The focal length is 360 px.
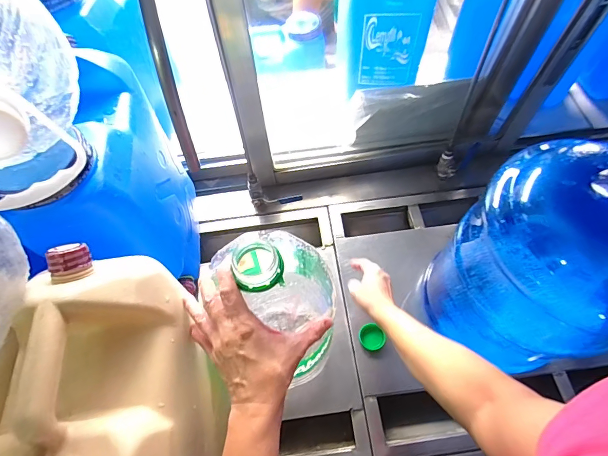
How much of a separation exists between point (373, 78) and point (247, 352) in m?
0.688

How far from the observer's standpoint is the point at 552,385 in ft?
2.293

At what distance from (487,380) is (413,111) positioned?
0.667m

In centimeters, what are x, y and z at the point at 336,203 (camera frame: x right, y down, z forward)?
(8.1, -6.2, 89.8)

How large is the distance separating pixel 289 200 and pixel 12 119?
0.595 m

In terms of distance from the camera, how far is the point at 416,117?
35.33 inches

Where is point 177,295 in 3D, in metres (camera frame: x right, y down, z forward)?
(-0.148, 0.079, 0.424)

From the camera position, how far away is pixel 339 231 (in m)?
0.847

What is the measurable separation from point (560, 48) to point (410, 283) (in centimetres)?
53.7

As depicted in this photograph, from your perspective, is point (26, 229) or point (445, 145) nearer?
point (26, 229)

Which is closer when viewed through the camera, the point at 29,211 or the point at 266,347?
the point at 266,347

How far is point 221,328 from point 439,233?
0.586 m

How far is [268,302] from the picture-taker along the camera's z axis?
2.462 feet

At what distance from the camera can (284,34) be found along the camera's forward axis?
1287 mm

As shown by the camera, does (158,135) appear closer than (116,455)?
No

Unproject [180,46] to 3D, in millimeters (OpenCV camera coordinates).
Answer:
(-367, -538, 1076)

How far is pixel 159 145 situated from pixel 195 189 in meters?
0.274

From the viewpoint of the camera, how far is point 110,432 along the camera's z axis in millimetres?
322

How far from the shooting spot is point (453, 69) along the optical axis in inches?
40.55

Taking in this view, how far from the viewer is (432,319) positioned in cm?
68.9

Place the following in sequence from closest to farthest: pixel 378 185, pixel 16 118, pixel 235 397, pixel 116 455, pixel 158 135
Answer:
1. pixel 16 118
2. pixel 116 455
3. pixel 235 397
4. pixel 158 135
5. pixel 378 185

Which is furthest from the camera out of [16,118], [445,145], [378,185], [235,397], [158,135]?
[378,185]

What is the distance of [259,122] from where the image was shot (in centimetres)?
71.4
